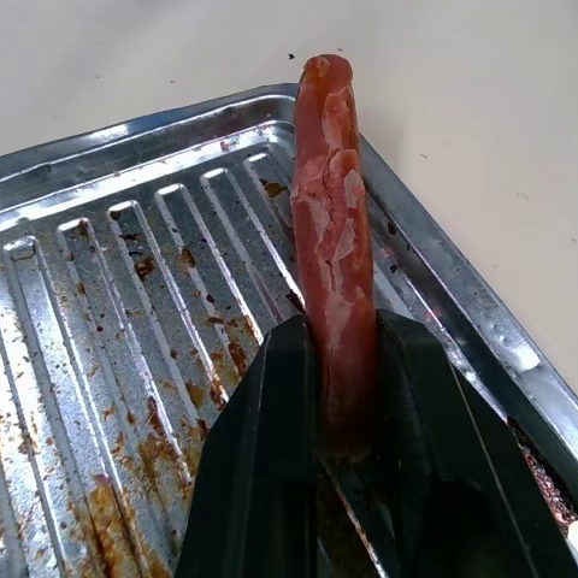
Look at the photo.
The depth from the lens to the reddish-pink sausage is 0.10 m.
